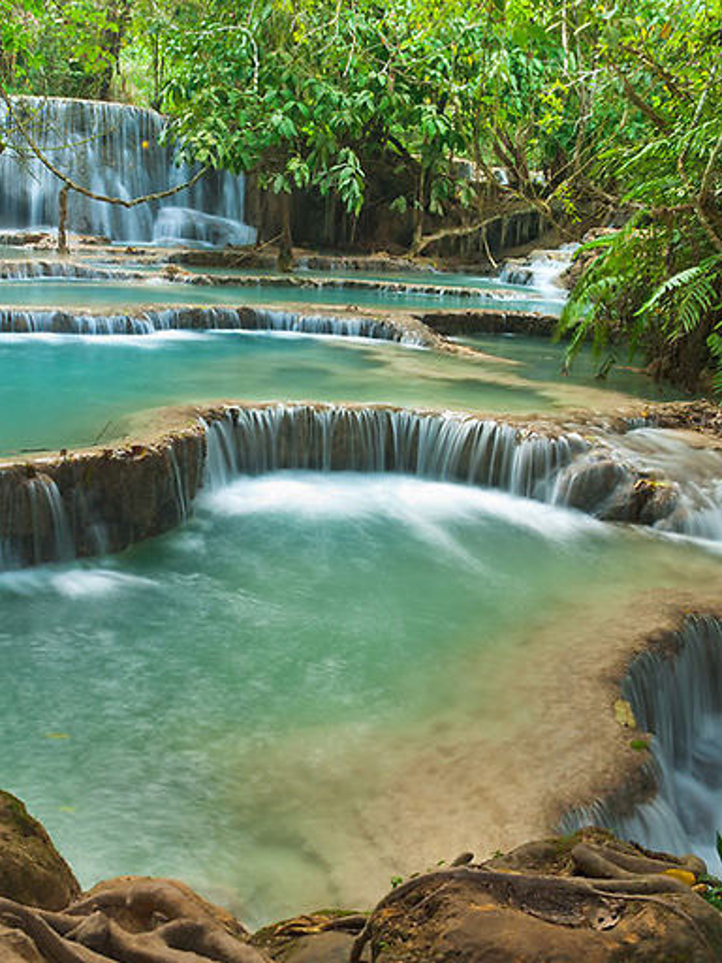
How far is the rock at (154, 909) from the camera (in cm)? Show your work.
Edge pixels: (64, 912), (237, 919)
Actual size ≈ 35.7 cm
Size in pixels = √((237 − 64)² + (919 − 912)²) = 173 px
Focal length ≈ 980 px
Depth = focal length × actual size / size in pixels = 980 × 35.7 / 173 = 202.2 cm
